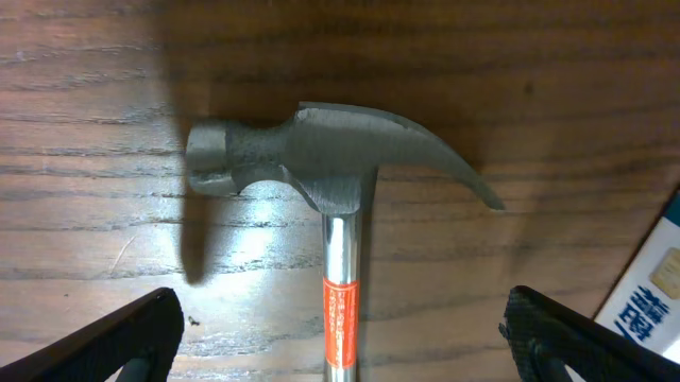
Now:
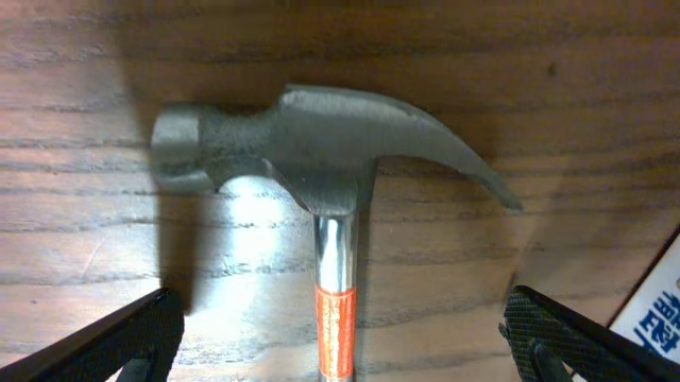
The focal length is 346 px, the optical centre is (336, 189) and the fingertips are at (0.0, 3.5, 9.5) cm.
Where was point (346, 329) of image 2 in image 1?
[351, 319]
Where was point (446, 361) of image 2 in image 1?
[443, 354]
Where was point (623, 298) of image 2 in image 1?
[604, 293]
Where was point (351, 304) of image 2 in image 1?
[355, 296]
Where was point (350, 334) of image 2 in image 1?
[354, 325]
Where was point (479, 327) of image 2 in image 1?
[473, 321]
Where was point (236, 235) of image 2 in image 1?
[251, 233]
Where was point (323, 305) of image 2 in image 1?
[330, 296]
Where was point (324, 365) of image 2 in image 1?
[330, 354]
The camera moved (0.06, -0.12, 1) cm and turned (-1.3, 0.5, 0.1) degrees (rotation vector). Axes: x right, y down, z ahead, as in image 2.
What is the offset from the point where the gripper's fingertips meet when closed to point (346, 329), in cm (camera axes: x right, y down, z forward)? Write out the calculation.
Same point in image 1: (351, 319)
Lens distortion: small
Without the rotation = (351, 319) rotated by (1.3, -0.5, -0.1) degrees = (348, 310)
Shift in y = 310 − 329 = -19 px
Pixels from centre = 310 − 189 = 121 px
Depth = (focal length × move down − pixels from centre × move ahead) / shift = (346 × (-0.12) − 121 × 1) / (-19) = (-41.52 − 121) / (-19) = -162.52 / (-19) = 8.6 cm
Right of the camera = (x − centre x) × depth / focal length = (346 − 336) × 8.6 / 346 = 0.2 cm
Down from the camera = (y − centre y) × depth / focal length = (329 − 189) × 8.6 / 346 = 3.5 cm
Offset = (right, down, depth) − fingertips = (0.2, 3.5, 8.6) − (0.0, 3.5, 9.5) = (0.2, 0.0, -0.9) cm
Between the fingers? yes
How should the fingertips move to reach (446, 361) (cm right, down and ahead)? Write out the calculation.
Same point in image 1: (443, 354)
Lens distortion: small
Without the rotation = (443, 354) rotated by (1.3, -0.5, -0.1) degrees = (439, 344)
Shift in y = 344 − 361 = -17 px
Pixels from centre = 344 − 189 = 155 px
Depth = (focal length × move down − pixels from centre × move ahead) / shift = (346 × (-0.12) − 155 × 1) / (-17) = (-41.52 − 155) / (-17) = -196.52 / (-17) = 11.6 cm
Right of the camera = (x − centre x) × depth / focal length = (446 − 336) × 11.6 / 346 = 3.7 cm
Down from the camera = (y − centre y) × depth / focal length = (361 − 189) × 11.6 / 346 = 5.8 cm
Offset = (right, down, depth) − fingertips = (3.7, 5.8, 11.6) − (0.0, 3.5, 9.5) = (3.7, 2.3, 2.1) cm
Between the fingers? no
